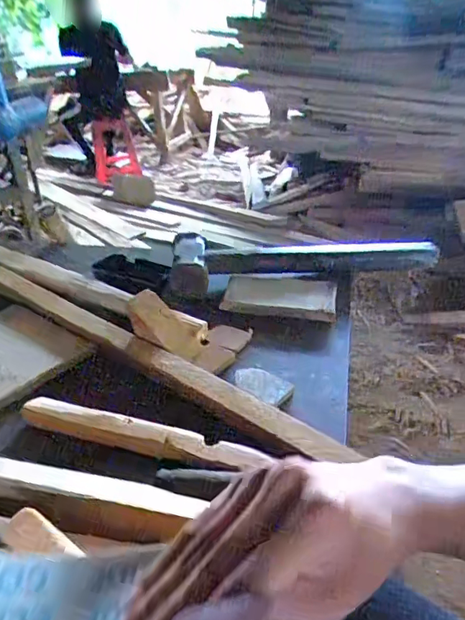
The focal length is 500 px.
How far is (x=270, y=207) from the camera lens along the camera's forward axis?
115.23 inches

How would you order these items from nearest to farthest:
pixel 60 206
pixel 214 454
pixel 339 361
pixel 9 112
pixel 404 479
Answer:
pixel 404 479, pixel 214 454, pixel 339 361, pixel 9 112, pixel 60 206

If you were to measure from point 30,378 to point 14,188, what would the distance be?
6.641ft

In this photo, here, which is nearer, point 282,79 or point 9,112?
point 9,112

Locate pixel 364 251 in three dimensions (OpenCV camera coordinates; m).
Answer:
(0.176, -0.078, 0.661)

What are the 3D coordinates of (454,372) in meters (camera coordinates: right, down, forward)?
(0.740, 0.209, 1.656)

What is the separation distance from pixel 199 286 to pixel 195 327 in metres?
0.09

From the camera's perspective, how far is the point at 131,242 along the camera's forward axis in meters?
2.50

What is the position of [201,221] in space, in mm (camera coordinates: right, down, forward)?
(-182, -524, 2933)

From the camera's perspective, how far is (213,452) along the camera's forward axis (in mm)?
383

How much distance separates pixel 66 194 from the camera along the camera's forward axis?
256.7 cm

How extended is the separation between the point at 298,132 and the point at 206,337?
98.23 inches

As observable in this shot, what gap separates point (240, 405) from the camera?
42.4 centimetres

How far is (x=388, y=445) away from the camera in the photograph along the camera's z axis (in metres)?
1.44

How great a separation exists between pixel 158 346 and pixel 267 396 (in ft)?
0.41

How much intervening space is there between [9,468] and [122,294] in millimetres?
272

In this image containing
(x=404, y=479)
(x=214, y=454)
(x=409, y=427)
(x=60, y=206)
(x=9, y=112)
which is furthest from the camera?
(x=60, y=206)

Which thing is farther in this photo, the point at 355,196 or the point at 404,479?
the point at 355,196

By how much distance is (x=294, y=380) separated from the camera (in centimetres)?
47.5

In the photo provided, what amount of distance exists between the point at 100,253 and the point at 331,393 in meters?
0.48

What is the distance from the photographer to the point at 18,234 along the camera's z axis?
2.09 meters

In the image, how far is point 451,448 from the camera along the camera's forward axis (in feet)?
4.83

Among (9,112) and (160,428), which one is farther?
(9,112)
